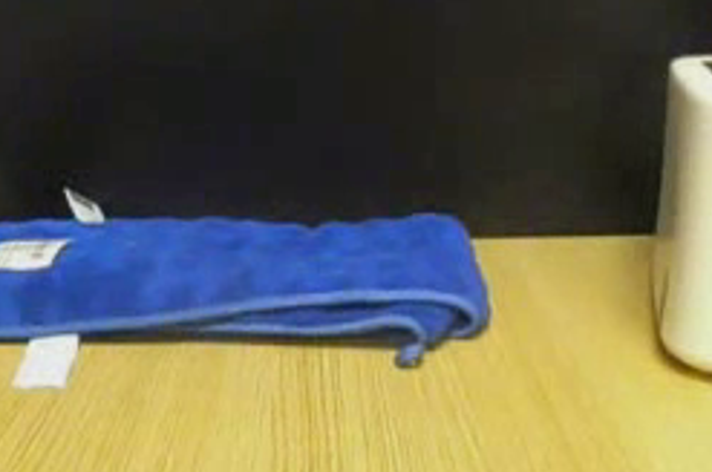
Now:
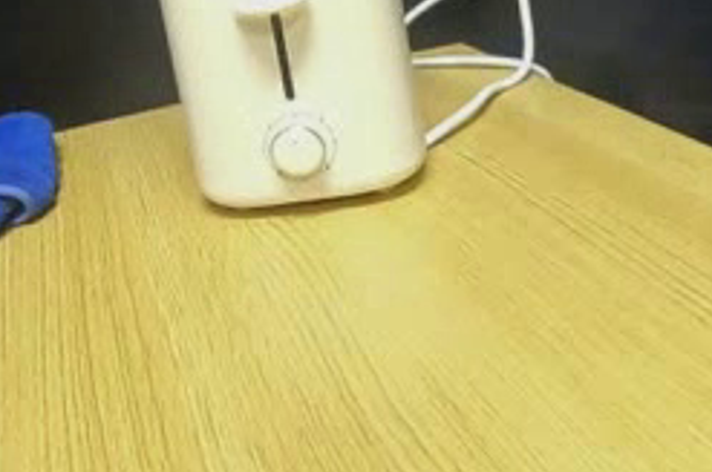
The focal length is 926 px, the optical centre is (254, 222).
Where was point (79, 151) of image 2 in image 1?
[496, 266]
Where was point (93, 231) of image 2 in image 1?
[545, 363]
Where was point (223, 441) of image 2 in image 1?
out of view
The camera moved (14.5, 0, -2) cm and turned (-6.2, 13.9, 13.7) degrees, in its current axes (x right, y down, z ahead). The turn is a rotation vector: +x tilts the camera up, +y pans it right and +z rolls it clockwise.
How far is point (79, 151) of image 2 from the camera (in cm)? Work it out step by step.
Match in image 1: (496, 266)
Lens distortion: too large to triangulate
Depth ≈ 70.1 cm
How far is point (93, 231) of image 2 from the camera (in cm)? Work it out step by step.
Match in image 1: (545, 363)
Lens distortion: too large to triangulate
Depth ≈ 54.6 cm
